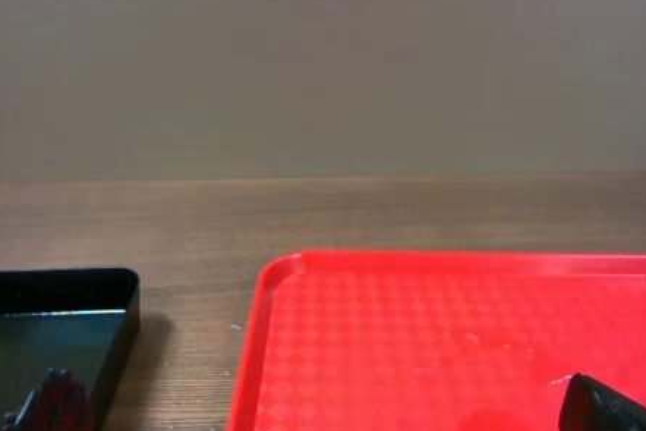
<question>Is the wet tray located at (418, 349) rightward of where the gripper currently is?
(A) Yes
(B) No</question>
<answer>(A) Yes</answer>
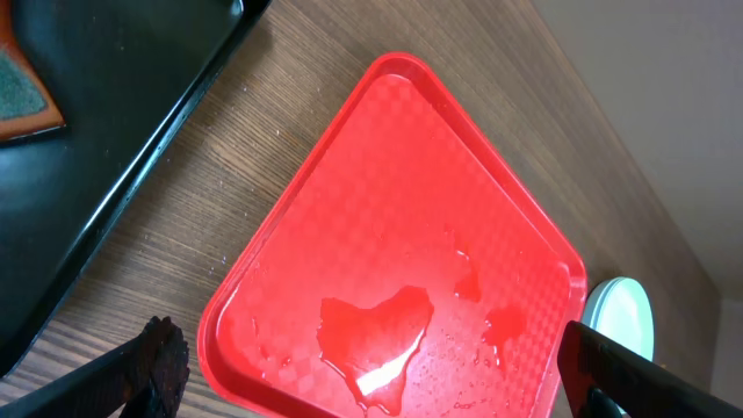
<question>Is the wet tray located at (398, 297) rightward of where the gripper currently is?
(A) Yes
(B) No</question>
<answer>(A) Yes</answer>
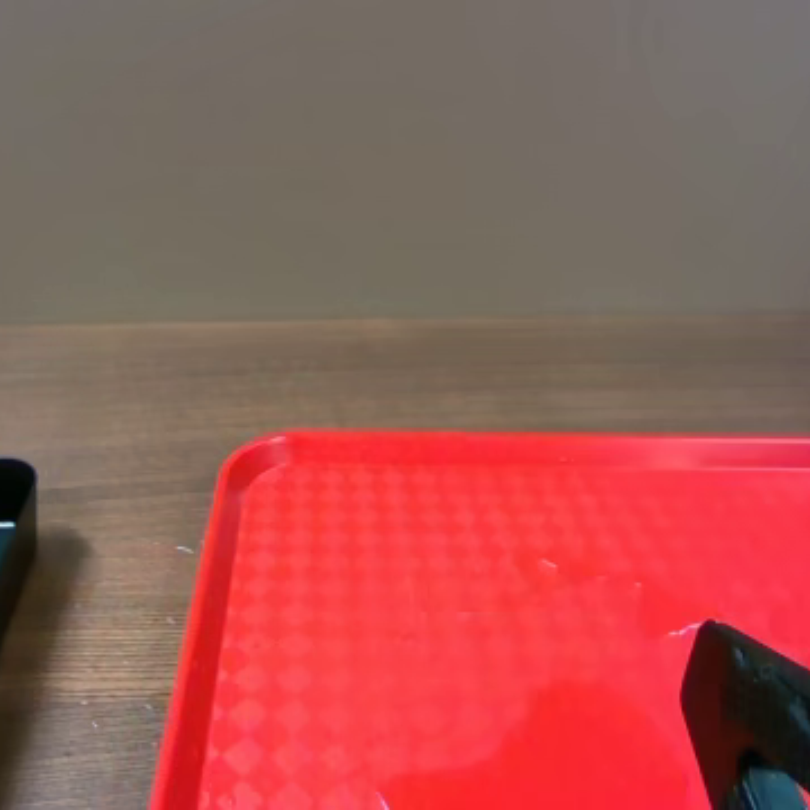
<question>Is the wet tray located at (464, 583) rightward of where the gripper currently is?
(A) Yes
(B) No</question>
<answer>(A) Yes</answer>
